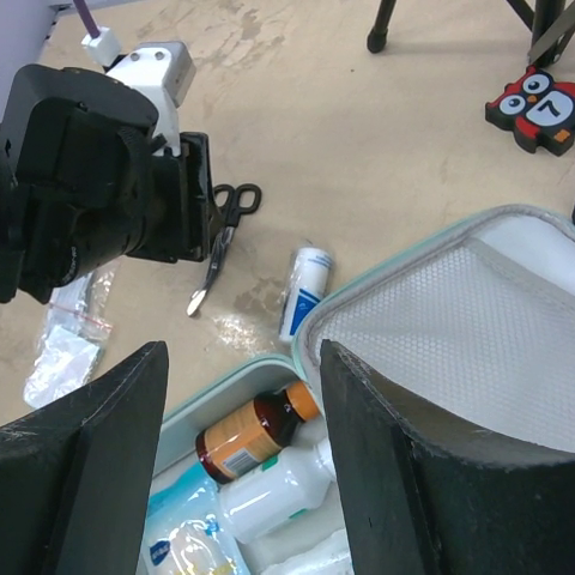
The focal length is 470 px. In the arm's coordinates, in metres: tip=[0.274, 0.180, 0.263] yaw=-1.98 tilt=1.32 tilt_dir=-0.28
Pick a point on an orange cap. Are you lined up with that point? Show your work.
Orange cap: at (298, 394)
Going straight down, the gripper lands at: (394, 437)
Error right in the image ≈ -0.057 m
Error up in the image ≈ 0.029 m
Image right, in the arm's axes = (cos(yaw), sin(yaw)) = (cos(-1.98), sin(-1.98)) = (-0.398, -0.917)
Image up, in the arm's axes = (-sin(yaw), cos(yaw)) = (0.917, -0.398)
Move = error right × image right + error up × image up = -0.057 × (-0.398, -0.917) + 0.029 × (0.917, -0.398) = (0.049, 0.041) m
Goal = tip + move = (0.274, 0.180) + (0.049, 0.041) = (0.323, 0.221) m
Length of the move = √(0.049² + 0.041²) = 0.064 m
Lined up (within 0.02 m)? 0.064 ≥ 0.02, so no
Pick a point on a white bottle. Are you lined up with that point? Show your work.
White bottle: at (290, 484)
Going straight down, the gripper lands at: (394, 437)
Error right in the image ≈ -0.064 m
Error up in the image ≈ -0.033 m
Image right, in the arm's axes = (cos(yaw), sin(yaw)) = (cos(-1.98), sin(-1.98)) = (-0.398, -0.917)
Image up, in the arm's axes = (-sin(yaw), cos(yaw)) = (0.917, -0.398)
Move = error right × image right + error up × image up = -0.064 × (-0.398, -0.917) + (-0.033) × (0.917, -0.398) = (-0.005, 0.072) m
Goal = tip + move = (0.274, 0.180) + (-0.005, 0.072) = (0.269, 0.252) m
Length of the move = √((-0.005)² + 0.072²) = 0.072 m
Lined up (within 0.02 m)? 0.072 ≥ 0.02, so no
